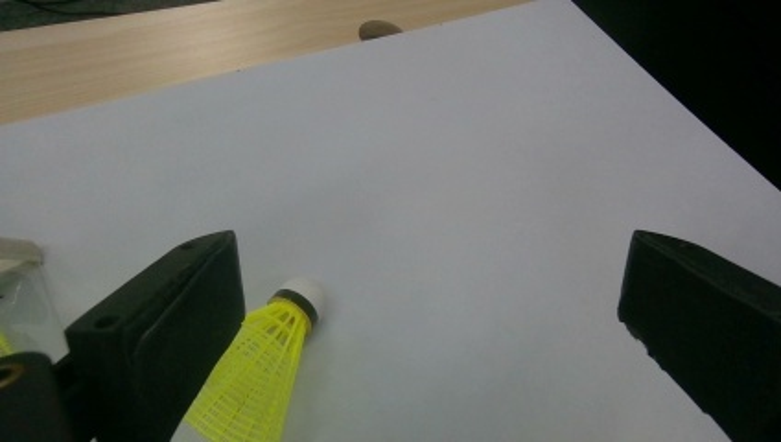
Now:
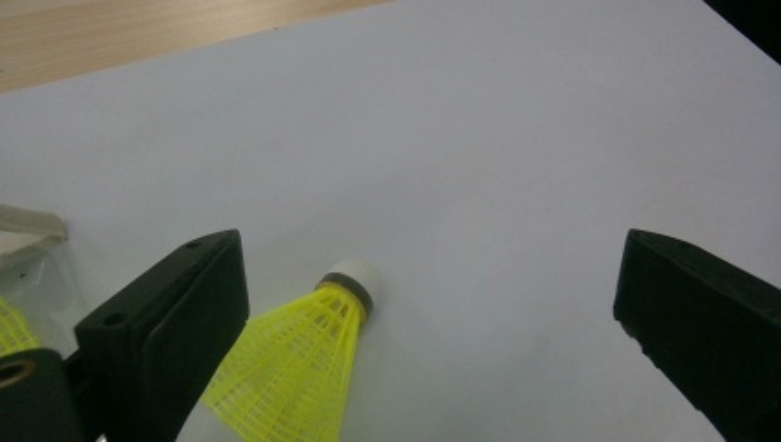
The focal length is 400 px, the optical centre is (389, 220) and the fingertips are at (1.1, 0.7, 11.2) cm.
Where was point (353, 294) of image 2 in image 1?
[301, 307]
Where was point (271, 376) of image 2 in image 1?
[227, 379]
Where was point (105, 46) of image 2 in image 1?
[78, 84]
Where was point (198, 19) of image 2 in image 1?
[168, 58]
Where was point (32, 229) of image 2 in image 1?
[11, 255]
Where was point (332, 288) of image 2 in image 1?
[282, 302]
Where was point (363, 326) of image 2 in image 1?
[309, 336]
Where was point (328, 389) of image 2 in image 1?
[277, 389]
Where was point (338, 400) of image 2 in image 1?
[285, 399]
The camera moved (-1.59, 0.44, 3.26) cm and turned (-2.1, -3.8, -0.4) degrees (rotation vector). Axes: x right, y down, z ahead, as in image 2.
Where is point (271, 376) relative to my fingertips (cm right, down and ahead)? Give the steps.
Match in image 1: (227, 379)
Lens distortion: small
With the camera's turn undone = (227, 379) rotated by (2.1, 3.8, 0.4) degrees = (258, 358)
Disparity in y = 358 − 376 = -18 px
Pixels from centre = 358 − 220 = 138 px
Depth = (focal length × move down − pixels from centre × move ahead) ÷ disparity = (400 × 0.44 − 138 × 3.26) ÷ (-18) = (176 − 449.88) ÷ (-18) = -273.88 ÷ (-18) = 15.2 cm
Right of the camera = (x − centre x) × depth ÷ focal length = (271 − 389) × 15.2 ÷ 400 = -4.5 cm
Down from the camera = (y − centre y) × depth ÷ focal length = (376 − 220) × 15.2 ÷ 400 = 5.9 cm
Offset = (right, down, depth) − fingertips = (-4.5, 5.9, 15.2) − (1.1, 0.7, 11.2) = (-5.6, 5.2, 4.0) cm
Is that point where the fingertips would close? no
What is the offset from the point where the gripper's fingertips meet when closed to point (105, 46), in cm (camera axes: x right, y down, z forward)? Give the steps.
Match in image 1: (78, 84)
Lens distortion: small
With the camera's turn undone = (78, 84) rotated by (2.1, 3.8, 0.4) degrees = (116, 72)
Disparity in y = 72 − 46 = 26 px
Pixels from centre = 72 − 220 = -148 px
Depth = (focal length × move down − pixels from centre × move ahead) ÷ disparity = (400 × 0.44 − (-148) × 3.26) ÷ 26 = (176 − (-482.48)) ÷ 26 = 658.48 ÷ 26 = 25.3 cm
Right of the camera ≈ -18.2 cm
Down from the camera ≈ -11.1 cm
Offset = (right, down, depth) − fingertips = (-18.2, -11.1, 25.3) − (1.1, 0.7, 11.2) = (-19.3, -11.8, 14.1) cm
Is that point where the fingertips would close? no
